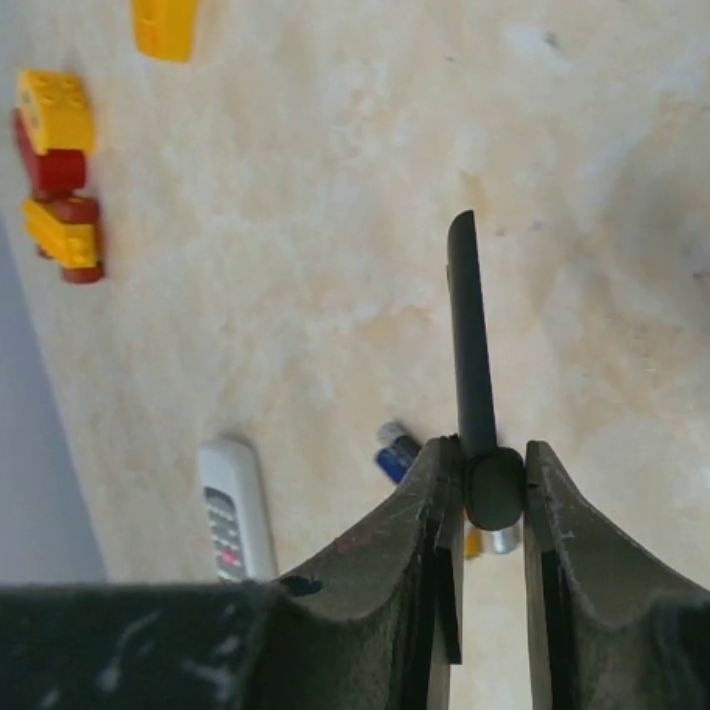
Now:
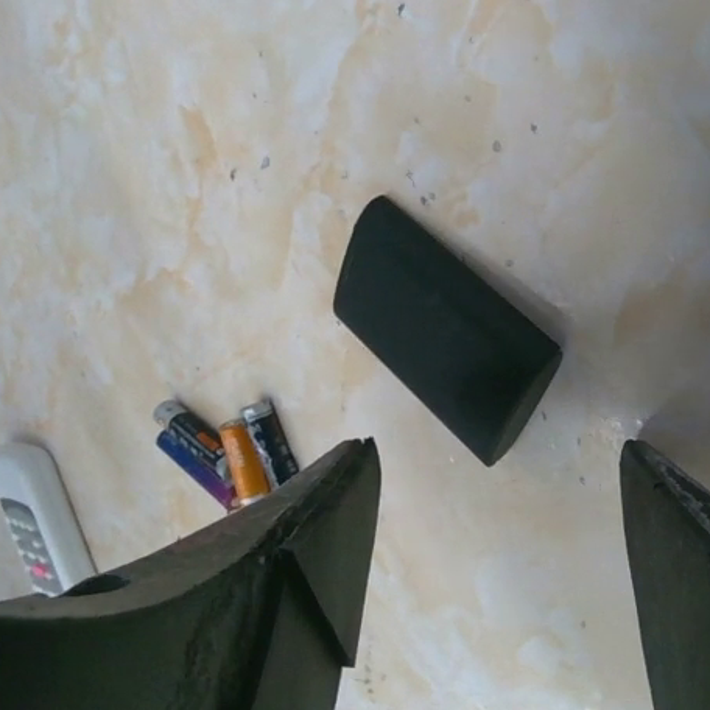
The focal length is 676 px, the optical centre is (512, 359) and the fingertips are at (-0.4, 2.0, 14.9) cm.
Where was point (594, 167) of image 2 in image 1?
out of view
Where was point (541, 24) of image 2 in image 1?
out of view
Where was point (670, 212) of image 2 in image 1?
out of view
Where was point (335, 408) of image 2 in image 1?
[566, 451]
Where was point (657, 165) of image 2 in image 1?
out of view
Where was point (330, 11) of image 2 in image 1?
[631, 104]
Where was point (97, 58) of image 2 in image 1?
[386, 122]
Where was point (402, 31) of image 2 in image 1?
[704, 128]
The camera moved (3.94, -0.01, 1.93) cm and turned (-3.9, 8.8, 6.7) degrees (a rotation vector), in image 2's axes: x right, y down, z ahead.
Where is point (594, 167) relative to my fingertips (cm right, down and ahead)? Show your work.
In image 1: out of view, so can't triangulate
Depth ≈ 13.6 cm
Right of the camera = (x − centre x) × depth ÷ focal length = (594 − 512) × 13.6 ÷ 676 = 1.6 cm
Down from the camera = (y − centre y) × depth ÷ focal length = (167 − 359) × 13.6 ÷ 676 = -3.9 cm
Offset = (right, down, depth) − fingertips = (1.6, -3.9, 13.6) − (-0.4, 2.0, 14.9) = (2.0, -5.9, -1.3) cm
Between the fingers? no
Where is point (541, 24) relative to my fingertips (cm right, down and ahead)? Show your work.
In image 1: out of view, so can't triangulate
Depth ≈ 13.3 cm
Right of the camera = (x − centre x) × depth ÷ focal length = (541 − 512) × 13.3 ÷ 676 = 0.6 cm
Down from the camera = (y − centre y) × depth ÷ focal length = (24 − 359) × 13.3 ÷ 676 = -6.6 cm
Offset = (right, down, depth) − fingertips = (0.6, -6.6, 13.3) − (-0.4, 2.0, 14.9) = (1.0, -8.6, -1.6) cm
Between the fingers? no
